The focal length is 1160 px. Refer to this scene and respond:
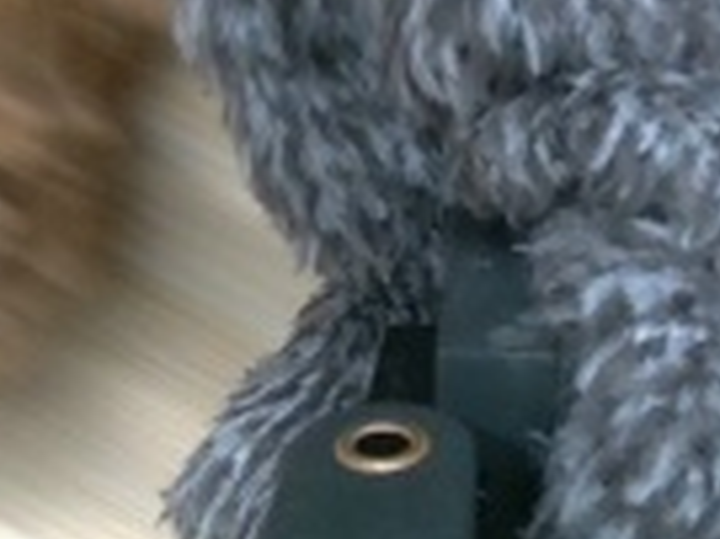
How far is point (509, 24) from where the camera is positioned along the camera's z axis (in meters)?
0.09

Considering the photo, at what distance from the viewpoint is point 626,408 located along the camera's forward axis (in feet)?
0.24

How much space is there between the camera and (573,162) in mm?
85

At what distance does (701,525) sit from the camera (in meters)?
0.07

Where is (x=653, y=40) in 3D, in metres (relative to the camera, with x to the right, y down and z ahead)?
(0.023, -0.018, 0.087)

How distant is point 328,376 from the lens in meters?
0.10

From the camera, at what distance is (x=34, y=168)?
15.4 cm

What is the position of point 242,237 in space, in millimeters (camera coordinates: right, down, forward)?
(-16, -5, 165)

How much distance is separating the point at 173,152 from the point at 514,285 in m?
0.10

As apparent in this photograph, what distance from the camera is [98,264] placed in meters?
0.16

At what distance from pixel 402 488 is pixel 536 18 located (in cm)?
3.9

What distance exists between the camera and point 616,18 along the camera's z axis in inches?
3.43

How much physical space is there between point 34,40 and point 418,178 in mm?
76

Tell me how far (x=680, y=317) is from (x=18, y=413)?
10.6cm

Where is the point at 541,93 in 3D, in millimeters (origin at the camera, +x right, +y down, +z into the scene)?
(14, -14, 88)

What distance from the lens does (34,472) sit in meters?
0.16
